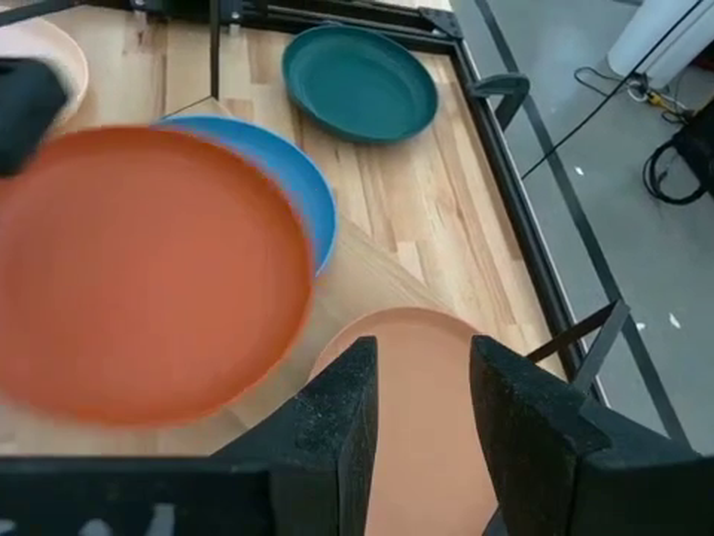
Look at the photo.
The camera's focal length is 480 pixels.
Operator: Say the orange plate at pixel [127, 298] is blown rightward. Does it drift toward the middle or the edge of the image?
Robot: the middle
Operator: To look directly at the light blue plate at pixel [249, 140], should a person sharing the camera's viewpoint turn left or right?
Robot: left
